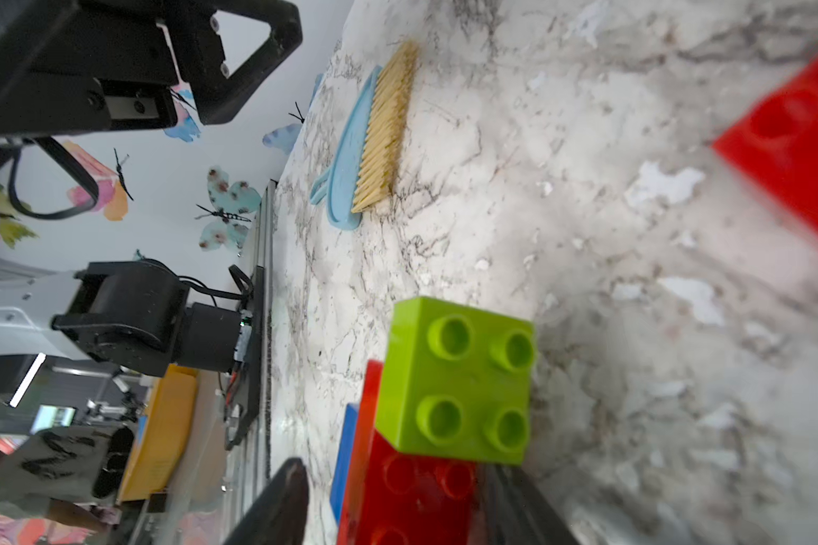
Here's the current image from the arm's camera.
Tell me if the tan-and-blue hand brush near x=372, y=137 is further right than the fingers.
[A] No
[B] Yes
A
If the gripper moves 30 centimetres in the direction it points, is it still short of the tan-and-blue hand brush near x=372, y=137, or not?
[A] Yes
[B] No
B
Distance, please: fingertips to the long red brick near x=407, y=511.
1.0 centimetres.
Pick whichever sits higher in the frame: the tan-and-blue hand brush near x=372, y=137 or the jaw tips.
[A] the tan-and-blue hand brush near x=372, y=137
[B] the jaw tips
A
